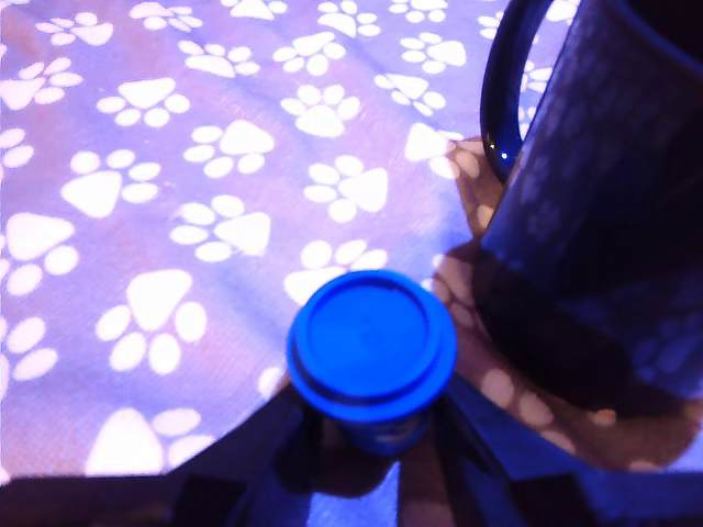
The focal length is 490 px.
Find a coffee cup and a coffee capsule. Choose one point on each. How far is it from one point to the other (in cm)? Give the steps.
Coffee cup: pixel (615, 220), depth: about 9.8 cm
Coffee capsule: pixel (371, 344), depth: about 9.6 cm
Difference in the image plane: about 5.4 cm
Depth difference = 9.8 - 9.6 = 0.2 cm
Straight-line distance = sqrt(difference in the image plane^2 + depth difference^2) = sqrt(5.4^2 + 0.2^2) = 5.4 cm
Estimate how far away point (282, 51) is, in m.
0.232
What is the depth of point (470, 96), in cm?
22.4
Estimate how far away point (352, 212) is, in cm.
17.7
